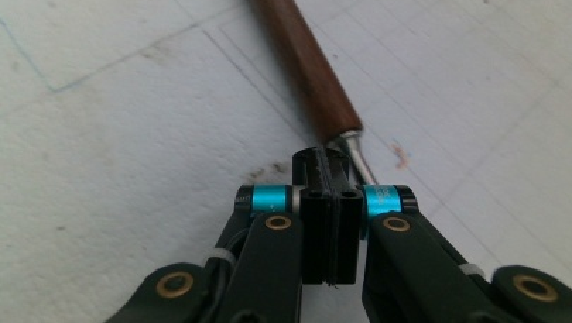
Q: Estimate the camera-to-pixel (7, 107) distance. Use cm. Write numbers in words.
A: Eleven centimetres
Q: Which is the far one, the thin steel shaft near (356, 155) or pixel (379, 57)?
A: Pixel (379, 57)
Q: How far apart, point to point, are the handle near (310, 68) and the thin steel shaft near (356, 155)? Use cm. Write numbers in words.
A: Three centimetres
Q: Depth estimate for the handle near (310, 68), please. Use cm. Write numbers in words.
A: Eleven centimetres
